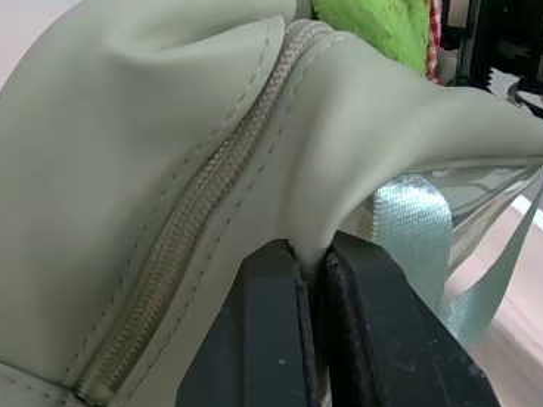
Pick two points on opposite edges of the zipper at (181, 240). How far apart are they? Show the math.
Actual size ≈ 9.0 cm
Edge pixels: (87, 401), (310, 21)
Size in the image = √((310 - 87)² + (401 - 21)²) = 441 px
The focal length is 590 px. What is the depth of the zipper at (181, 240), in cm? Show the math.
Depth = focal length · actual size / size in the image = 590 · 9.0 / 441 = 12.0 cm
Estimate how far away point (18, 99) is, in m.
0.111
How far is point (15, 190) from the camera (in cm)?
11.3
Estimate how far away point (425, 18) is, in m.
0.157
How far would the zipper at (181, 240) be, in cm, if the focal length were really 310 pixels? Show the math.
Depth = focal length · actual size / size in the image = 310 · 9.0 / 441 = 6.3 cm
